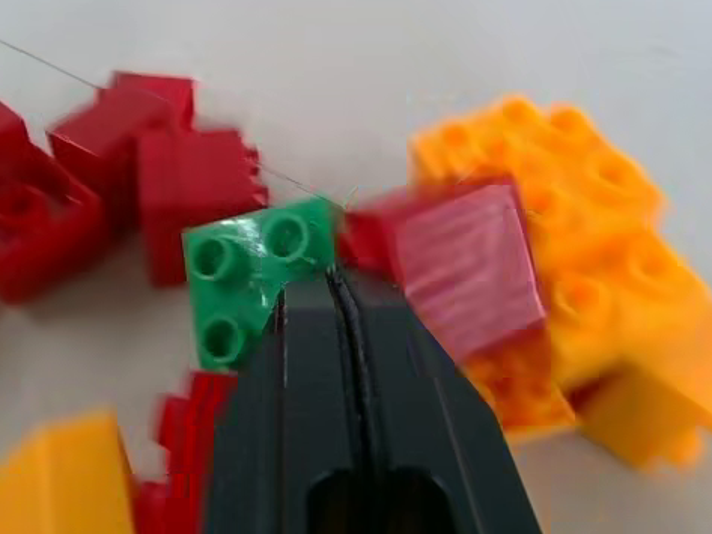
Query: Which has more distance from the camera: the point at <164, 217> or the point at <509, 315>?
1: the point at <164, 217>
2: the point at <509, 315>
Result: 1
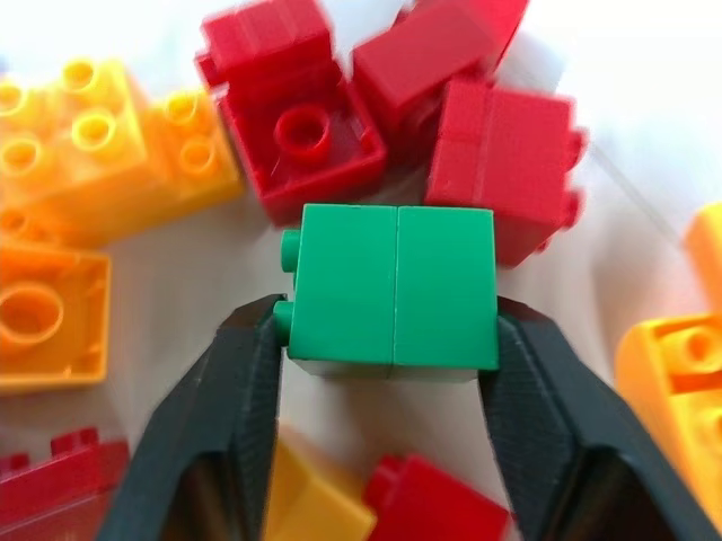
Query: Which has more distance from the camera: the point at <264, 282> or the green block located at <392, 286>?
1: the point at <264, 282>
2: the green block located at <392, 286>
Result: 1
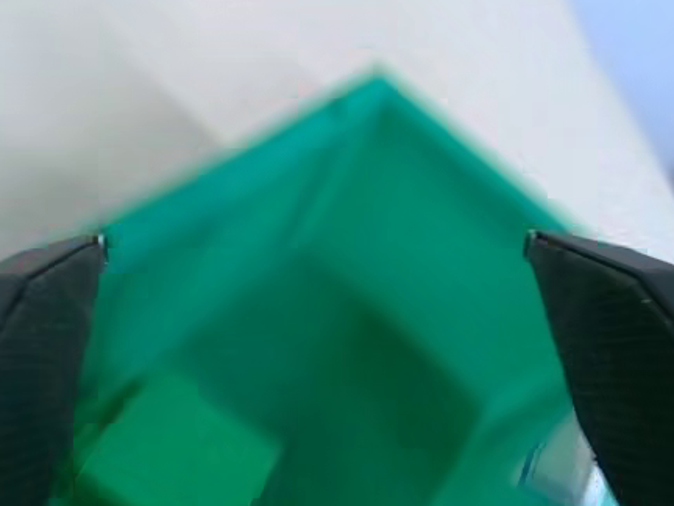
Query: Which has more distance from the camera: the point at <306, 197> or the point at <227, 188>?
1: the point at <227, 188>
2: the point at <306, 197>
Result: 2
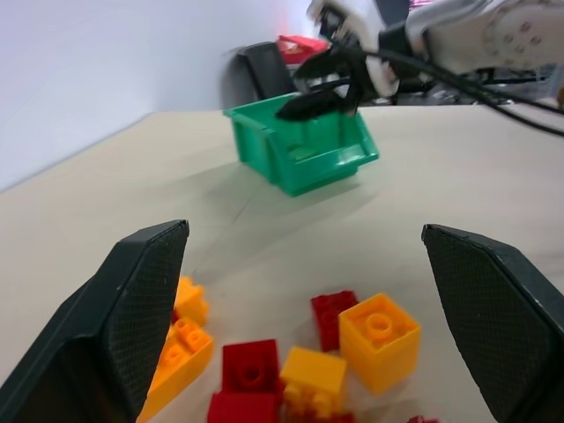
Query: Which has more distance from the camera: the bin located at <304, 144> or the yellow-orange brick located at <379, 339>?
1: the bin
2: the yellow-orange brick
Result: 1
